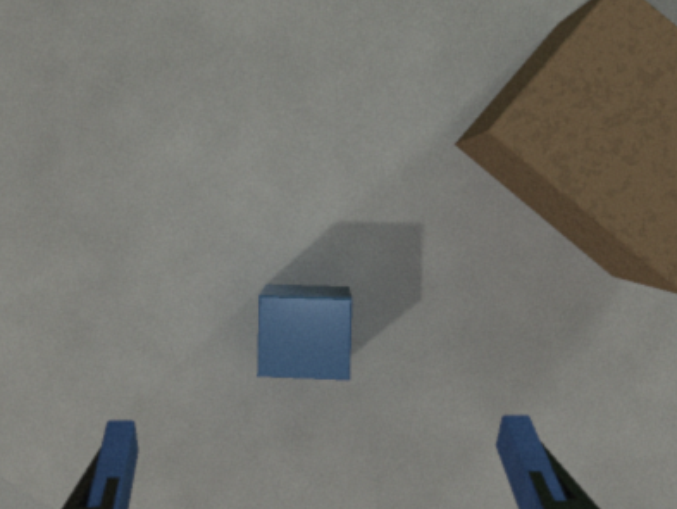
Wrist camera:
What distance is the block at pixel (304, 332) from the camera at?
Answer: 31.8 centimetres
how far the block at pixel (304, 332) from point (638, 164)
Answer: 14.5 centimetres
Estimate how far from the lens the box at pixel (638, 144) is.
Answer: 28.6 centimetres
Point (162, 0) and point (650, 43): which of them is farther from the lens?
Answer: Point (162, 0)
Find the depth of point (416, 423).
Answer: 36.6 centimetres
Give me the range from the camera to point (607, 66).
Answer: 28.4 centimetres
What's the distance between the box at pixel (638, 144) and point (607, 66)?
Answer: 3.1 centimetres
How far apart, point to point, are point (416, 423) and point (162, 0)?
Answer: 23.7 centimetres
